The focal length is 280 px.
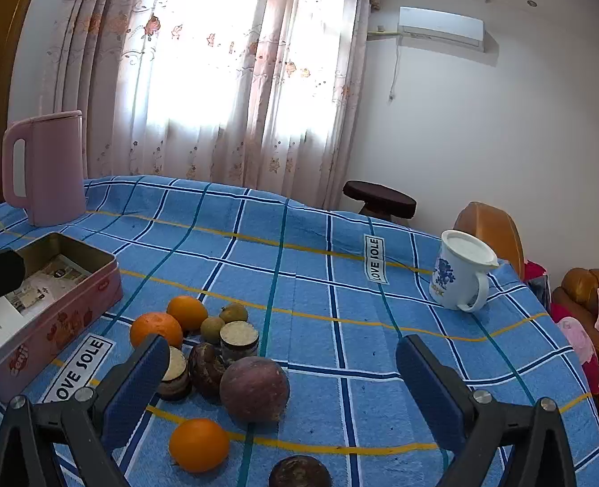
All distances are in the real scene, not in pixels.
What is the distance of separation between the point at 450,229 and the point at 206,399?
246.2cm

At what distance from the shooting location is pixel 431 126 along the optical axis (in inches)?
81.48

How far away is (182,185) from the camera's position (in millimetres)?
481

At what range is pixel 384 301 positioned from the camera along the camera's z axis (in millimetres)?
355

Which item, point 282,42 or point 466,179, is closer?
point 282,42

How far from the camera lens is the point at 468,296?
0.346m

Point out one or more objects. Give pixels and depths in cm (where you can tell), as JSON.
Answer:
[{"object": "large purple fruit", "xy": [254, 390], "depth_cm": 15.4}, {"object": "pink kettle", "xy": [46, 168]}, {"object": "white mug", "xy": [462, 271], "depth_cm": 33.6}, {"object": "blue checked tablecloth", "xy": [368, 352], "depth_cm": 25.7}, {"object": "dark round fruit", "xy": [300, 482], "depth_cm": 11.4}]

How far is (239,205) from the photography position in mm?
466

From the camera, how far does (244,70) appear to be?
1.237 m

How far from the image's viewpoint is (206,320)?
0.773ft

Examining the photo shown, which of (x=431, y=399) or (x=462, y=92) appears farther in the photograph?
(x=462, y=92)

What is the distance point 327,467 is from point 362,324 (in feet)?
0.576

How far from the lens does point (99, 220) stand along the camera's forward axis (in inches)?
16.11

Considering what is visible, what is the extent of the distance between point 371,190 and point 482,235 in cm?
111.2

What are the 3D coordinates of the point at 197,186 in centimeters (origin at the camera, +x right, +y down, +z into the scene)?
(-19.0, -10.9, 48.6)

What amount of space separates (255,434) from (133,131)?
3.903ft

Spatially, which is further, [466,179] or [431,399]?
[466,179]

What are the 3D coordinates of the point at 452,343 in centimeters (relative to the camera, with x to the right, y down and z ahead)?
(19.5, 12.2, 28.9)
